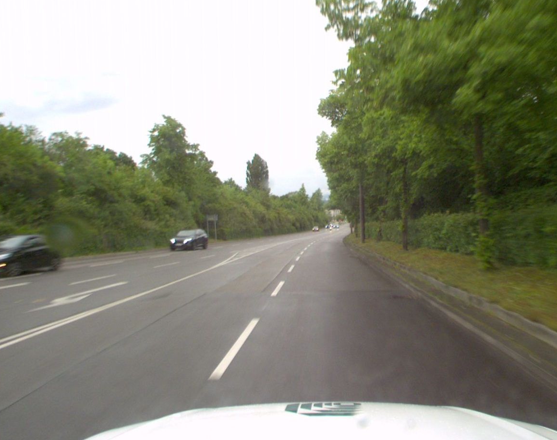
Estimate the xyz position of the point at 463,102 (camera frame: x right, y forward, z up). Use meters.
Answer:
(2.93, 7.10, 1.82)

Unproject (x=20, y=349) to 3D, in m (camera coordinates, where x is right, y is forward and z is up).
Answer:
(-3.46, 6.62, -1.73)

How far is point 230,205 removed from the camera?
214ft

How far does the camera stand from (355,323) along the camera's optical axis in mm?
7497

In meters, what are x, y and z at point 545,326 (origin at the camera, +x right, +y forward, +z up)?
(3.22, 5.33, -1.27)

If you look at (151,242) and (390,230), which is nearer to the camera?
(390,230)

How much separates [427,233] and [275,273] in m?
6.02

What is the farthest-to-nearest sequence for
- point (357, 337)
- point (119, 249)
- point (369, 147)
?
point (119, 249) → point (369, 147) → point (357, 337)

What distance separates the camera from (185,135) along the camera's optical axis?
50799mm

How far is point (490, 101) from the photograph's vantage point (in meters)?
7.32

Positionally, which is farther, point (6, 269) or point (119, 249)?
point (119, 249)

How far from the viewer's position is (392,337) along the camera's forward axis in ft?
20.8

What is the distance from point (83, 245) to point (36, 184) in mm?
4151

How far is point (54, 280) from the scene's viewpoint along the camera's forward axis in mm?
16509

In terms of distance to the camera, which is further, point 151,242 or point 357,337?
point 151,242

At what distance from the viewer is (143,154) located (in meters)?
50.5

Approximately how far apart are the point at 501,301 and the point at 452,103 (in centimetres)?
315

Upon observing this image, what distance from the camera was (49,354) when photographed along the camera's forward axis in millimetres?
6204

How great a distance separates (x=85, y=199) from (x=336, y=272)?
827 inches

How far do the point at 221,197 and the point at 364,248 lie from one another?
33755 mm

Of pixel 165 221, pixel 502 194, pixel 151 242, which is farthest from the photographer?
pixel 165 221

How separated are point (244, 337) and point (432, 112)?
579 cm

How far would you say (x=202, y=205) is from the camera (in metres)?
56.8
